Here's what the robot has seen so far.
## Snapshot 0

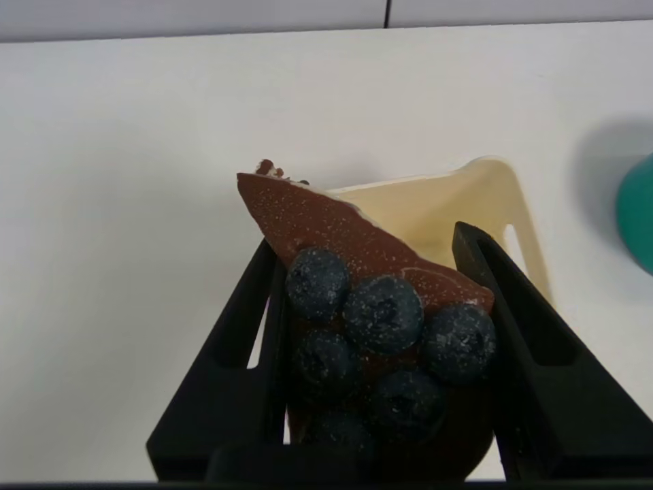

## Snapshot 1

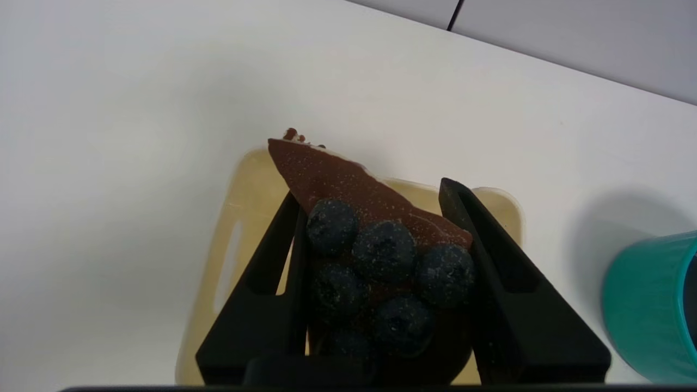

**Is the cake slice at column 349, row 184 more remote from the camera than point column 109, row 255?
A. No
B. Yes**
A. No

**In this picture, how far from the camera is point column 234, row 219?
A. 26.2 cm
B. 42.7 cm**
A. 26.2 cm

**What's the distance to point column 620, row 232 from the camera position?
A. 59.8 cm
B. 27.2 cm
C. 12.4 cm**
B. 27.2 cm

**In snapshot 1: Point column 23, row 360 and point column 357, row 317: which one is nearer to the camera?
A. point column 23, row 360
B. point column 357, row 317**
B. point column 357, row 317

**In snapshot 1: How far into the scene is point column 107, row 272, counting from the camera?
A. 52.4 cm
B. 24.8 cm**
B. 24.8 cm

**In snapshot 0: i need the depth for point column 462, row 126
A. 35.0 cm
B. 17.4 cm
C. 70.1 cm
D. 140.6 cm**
A. 35.0 cm

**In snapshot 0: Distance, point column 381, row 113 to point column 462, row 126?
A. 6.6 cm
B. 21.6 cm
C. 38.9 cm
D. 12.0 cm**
A. 6.6 cm

